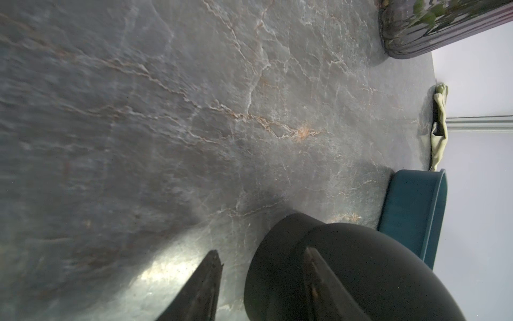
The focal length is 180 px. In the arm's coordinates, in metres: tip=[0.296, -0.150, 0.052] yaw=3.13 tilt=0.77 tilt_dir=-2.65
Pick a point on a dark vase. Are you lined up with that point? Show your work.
Dark vase: pixel (421, 25)
Spot straight below the gripper: (224, 232)
Error right in the picture ≈ 0.242 m
Error up in the picture ≈ 0.182 m
Picture right, in the arm's axes = (cos(yaw), sin(yaw)) = (cos(3.13), sin(3.13)) = (-1.000, 0.012)
Picture up, in the arm's axes = (-sin(yaw), cos(yaw)) = (-0.012, -1.000)
Move = error right × picture right + error up × picture up = 0.242 × (-1.000, 0.012) + 0.182 × (-0.012, -1.000) = (-0.244, -0.179) m
New position = tip + move = (0.296, -0.150) + (-0.244, -0.179) = (0.052, -0.329) m
Distance to move = √((-0.244)² + (-0.179)²) = 0.303 m
Lined up (within 0.02 m)? 0.303 ≥ 0.02, so no
